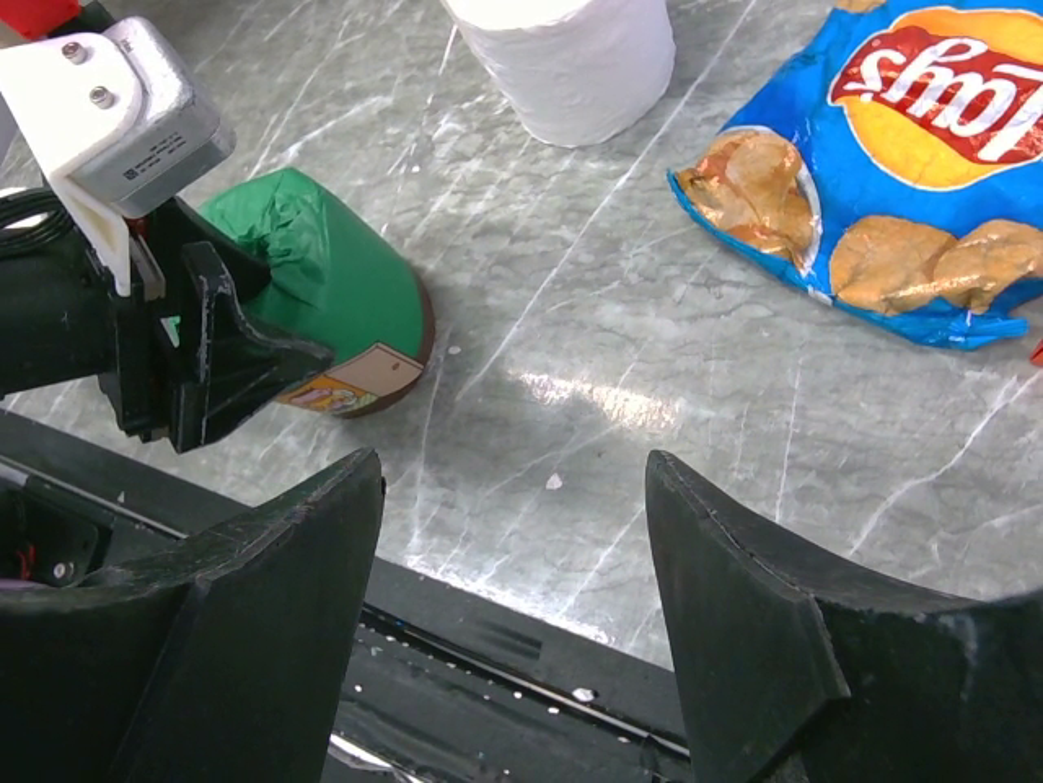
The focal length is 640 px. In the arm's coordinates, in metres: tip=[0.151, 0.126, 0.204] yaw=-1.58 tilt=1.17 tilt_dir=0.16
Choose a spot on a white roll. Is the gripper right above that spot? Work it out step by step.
White roll: pixel (580, 66)
Spot straight below the gripper: (671, 517)
Error right in the image ≈ -0.024 m
Error up in the image ≈ 0.233 m
Image right, in the arm's axes = (cos(yaw), sin(yaw)) = (cos(-1.58), sin(-1.58)) = (-0.009, -1.000)
Image up, in the arm's axes = (-sin(yaw), cos(yaw)) = (1.000, -0.009)
Move = error right × image right + error up × image up = -0.024 × (-0.009, -1.000) + 0.233 × (1.000, -0.009) = (0.233, 0.022) m
New position = tip + move = (0.151, 0.126) + (0.233, 0.022) = (0.384, 0.148) m
Length of the move = √(0.233² + 0.022²) = 0.234 m
Lined up (within 0.02 m)? 0.234 ≥ 0.02, so no
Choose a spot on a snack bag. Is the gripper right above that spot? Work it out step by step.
Snack bag: pixel (877, 178)
Spot straight below the gripper: (671, 517)
Error right in the image ≈ 0.113 m
Error up in the image ≈ 0.159 m
Image right, in the arm's axes = (cos(yaw), sin(yaw)) = (cos(-1.58), sin(-1.58)) = (-0.009, -1.000)
Image up, in the arm's axes = (-sin(yaw), cos(yaw)) = (1.000, -0.009)
Move = error right × image right + error up × image up = 0.113 × (-0.009, -1.000) + 0.159 × (1.000, -0.009) = (0.158, -0.114) m
New position = tip + move = (0.151, 0.126) + (0.158, -0.114) = (0.309, 0.012) m
Length of the move = √(0.158² + (-0.114)²) = 0.195 m
Lined up (within 0.02 m)? 0.195 ≥ 0.02, so no
